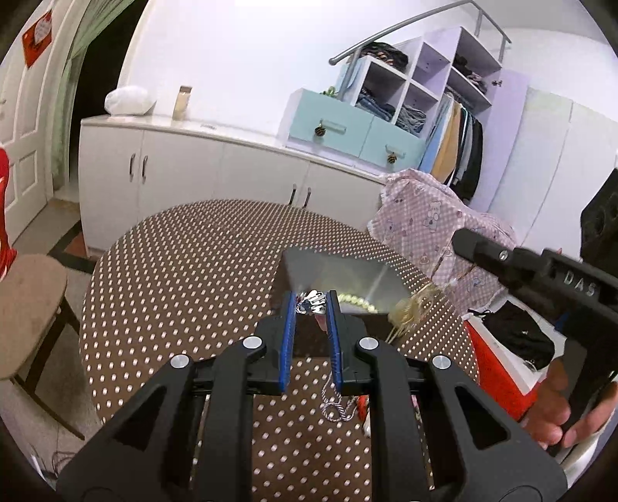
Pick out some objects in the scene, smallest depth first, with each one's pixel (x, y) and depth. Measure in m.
- dark storage box: [299, 270], 0.225 m
- white cabinet: [175, 169], 0.859 m
- white cabinet: [246, 172], 0.948 m
- pink checkered cloth: [418, 216], 0.981 m
- beige bottle: [179, 114], 1.006 m
- white cabinet: [352, 200], 1.127 m
- black jacket: [465, 189], 1.248 m

